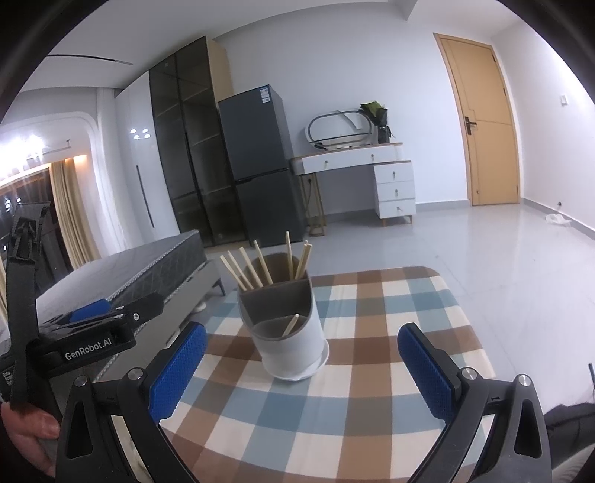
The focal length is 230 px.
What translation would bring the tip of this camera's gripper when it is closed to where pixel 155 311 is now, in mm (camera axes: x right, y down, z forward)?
(-118, 6, 21)

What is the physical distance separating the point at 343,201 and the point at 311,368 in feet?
7.239

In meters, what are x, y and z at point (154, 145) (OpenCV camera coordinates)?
(-1.606, -1.215, 1.867)

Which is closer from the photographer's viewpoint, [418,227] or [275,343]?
[275,343]

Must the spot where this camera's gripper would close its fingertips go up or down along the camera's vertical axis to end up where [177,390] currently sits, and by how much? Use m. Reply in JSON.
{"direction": "down", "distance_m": 0.019}

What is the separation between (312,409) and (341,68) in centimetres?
262.0

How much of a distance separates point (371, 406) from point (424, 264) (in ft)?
3.869

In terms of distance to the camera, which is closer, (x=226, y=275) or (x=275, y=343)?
(x=275, y=343)

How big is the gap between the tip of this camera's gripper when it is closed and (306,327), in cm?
17.8

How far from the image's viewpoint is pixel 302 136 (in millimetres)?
2107

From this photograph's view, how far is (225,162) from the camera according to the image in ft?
6.165

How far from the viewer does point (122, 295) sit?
2.145 feet

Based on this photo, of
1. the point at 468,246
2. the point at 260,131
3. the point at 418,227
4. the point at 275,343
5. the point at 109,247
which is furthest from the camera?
the point at 109,247

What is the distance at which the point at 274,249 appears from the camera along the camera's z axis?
197.8 centimetres

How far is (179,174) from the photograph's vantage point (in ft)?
6.473

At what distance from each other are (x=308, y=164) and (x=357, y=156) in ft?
1.338

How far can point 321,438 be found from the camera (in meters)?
0.230

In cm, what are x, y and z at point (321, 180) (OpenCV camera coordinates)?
(18.4, -80.7, 228.4)

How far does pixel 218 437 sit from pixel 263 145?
1883mm

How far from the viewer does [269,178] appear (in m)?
1.807

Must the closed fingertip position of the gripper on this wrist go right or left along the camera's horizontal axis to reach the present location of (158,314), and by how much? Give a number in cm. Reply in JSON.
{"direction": "left", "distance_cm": 11.9}

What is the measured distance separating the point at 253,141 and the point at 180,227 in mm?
1239

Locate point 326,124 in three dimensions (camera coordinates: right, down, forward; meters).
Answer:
(0.228, -1.322, 1.998)

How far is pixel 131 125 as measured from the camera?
1779 millimetres

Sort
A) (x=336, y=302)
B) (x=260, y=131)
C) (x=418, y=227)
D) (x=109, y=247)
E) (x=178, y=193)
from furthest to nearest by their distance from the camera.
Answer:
(x=109, y=247) → (x=178, y=193) → (x=418, y=227) → (x=260, y=131) → (x=336, y=302)

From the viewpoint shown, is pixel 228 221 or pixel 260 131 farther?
pixel 228 221

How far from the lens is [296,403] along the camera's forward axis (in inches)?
11.48
